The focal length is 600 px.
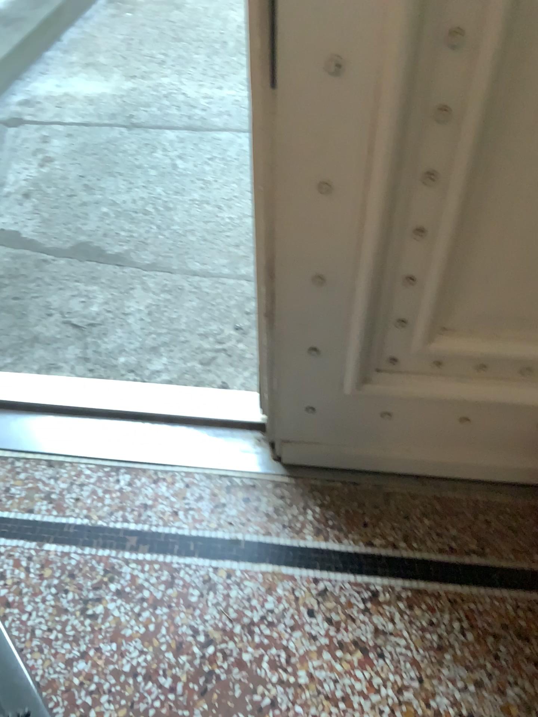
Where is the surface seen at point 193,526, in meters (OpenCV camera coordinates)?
(-0.18, 0.42, 1.43)

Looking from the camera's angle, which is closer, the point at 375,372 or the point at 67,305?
the point at 375,372

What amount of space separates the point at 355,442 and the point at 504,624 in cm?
49

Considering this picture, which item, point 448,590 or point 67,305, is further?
point 67,305

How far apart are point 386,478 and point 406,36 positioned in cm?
102

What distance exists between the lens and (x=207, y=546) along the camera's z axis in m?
1.39

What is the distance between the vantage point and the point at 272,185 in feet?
3.38

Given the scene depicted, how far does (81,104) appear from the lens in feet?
10.3

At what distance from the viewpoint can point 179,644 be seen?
1.24m

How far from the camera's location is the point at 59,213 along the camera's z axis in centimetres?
243

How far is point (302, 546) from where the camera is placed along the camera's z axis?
138 centimetres

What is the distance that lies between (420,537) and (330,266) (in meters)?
0.70

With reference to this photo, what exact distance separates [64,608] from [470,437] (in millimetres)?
975

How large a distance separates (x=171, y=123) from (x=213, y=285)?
132 cm

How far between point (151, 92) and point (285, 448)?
2.48 metres

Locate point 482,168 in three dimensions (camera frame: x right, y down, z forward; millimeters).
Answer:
(342, -292, 956)

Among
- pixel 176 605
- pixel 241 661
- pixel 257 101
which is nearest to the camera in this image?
pixel 257 101

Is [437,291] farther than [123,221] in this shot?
No

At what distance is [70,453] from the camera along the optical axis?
5.16ft

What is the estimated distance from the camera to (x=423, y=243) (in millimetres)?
1046

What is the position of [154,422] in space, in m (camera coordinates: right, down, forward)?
(-0.31, 0.20, 1.63)

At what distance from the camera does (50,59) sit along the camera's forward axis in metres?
3.58

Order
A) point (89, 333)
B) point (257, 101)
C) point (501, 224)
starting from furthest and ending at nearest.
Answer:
1. point (89, 333)
2. point (501, 224)
3. point (257, 101)
